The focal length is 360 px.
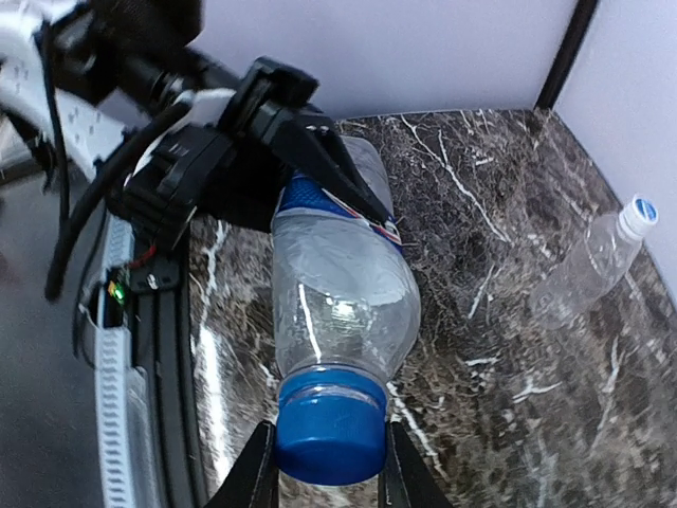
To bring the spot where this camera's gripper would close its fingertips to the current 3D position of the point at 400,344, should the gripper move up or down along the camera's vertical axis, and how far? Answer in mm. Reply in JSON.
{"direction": "up", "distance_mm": 22}

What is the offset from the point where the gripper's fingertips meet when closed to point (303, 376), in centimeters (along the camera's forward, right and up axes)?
(0.3, -0.7, 1.8)

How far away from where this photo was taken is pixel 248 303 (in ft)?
1.344

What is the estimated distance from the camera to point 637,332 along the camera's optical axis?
1.239 ft

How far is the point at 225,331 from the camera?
15.41 inches

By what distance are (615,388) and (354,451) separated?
1.526ft

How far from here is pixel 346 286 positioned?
0.125m

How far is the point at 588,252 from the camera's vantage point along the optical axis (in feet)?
0.914

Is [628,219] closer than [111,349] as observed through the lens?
Yes

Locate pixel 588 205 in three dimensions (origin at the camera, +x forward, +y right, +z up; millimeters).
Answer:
(489, 430, 81)

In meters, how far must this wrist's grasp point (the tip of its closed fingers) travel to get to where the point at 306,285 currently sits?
0.052

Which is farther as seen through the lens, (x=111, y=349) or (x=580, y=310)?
(x=111, y=349)

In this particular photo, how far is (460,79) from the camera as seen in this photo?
593 mm

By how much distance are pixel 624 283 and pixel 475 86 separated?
0.446 meters

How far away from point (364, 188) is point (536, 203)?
42.9 centimetres

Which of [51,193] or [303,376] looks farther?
[51,193]

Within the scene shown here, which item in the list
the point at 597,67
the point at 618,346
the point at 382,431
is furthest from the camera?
the point at 597,67

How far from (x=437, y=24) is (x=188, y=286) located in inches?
21.31

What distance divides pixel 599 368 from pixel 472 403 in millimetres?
191

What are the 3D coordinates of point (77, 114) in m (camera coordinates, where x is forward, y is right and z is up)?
(0.309, -0.273, 0.153)

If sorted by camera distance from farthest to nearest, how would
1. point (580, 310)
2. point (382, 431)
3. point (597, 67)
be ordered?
1. point (597, 67)
2. point (580, 310)
3. point (382, 431)

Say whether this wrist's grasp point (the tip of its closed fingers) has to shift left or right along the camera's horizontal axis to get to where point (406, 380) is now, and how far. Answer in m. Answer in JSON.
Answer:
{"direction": "right", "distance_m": 0.083}

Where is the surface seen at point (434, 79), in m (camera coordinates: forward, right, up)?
(0.584, 0.191, 0.316)

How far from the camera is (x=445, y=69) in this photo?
1.862 ft

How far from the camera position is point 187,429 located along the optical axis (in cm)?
33.5

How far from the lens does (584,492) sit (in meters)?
0.283

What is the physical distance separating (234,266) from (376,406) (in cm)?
36.8
